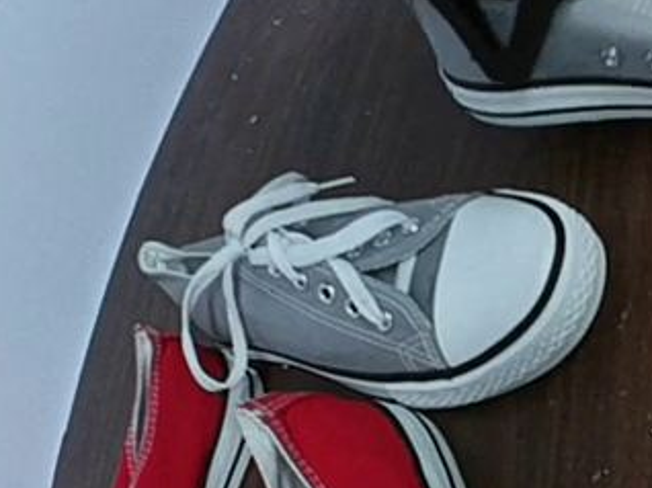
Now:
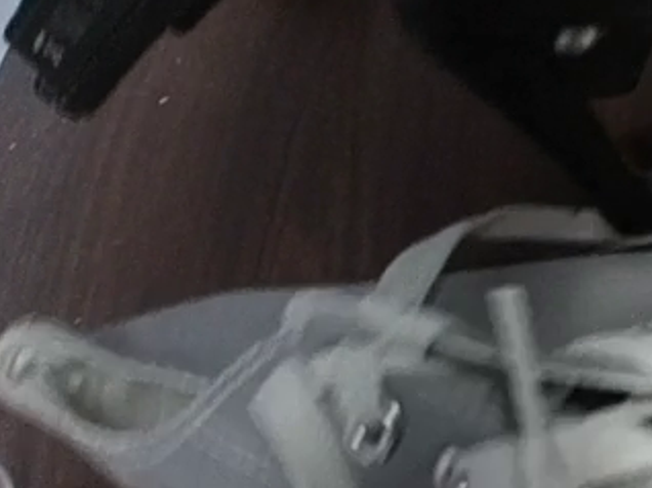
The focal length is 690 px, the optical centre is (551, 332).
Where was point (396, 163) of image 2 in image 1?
hidden
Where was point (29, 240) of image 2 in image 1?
[310, 76]
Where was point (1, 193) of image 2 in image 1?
[270, 53]
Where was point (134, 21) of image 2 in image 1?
moved
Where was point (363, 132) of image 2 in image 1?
out of view
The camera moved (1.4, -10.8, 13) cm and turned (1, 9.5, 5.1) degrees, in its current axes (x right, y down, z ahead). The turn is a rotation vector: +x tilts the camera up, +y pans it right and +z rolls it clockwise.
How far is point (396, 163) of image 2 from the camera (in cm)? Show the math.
Match in image 1: hidden, so can't triangulate
Depth by eye ≈ 20.0 cm
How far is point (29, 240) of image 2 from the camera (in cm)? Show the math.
Match in image 1: (310, 76)
Lens distortion: too large to triangulate
Depth by eye ≈ 28.8 cm
